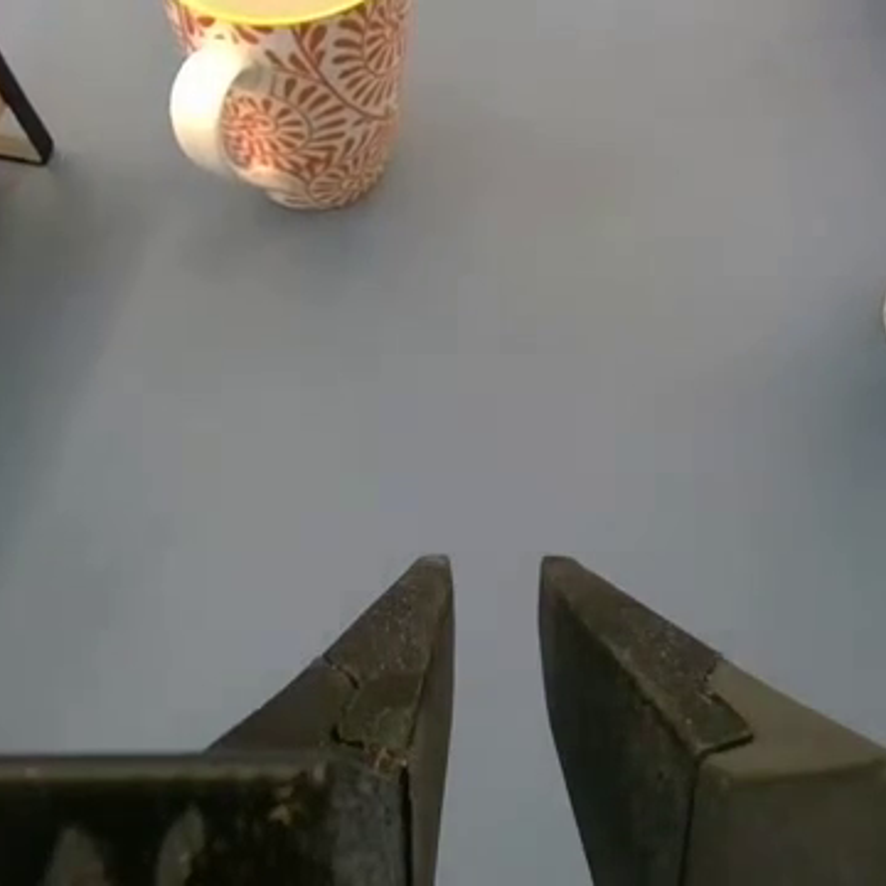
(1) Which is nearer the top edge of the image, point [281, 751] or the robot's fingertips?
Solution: The robot's fingertips
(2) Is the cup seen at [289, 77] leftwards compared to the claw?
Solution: Yes
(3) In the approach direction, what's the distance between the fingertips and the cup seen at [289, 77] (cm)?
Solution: 19.2 cm
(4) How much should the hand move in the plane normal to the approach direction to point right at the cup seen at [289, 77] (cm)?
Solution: Left 5.6 cm / up 8.2 cm
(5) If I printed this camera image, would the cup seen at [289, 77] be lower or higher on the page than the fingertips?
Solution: Higher
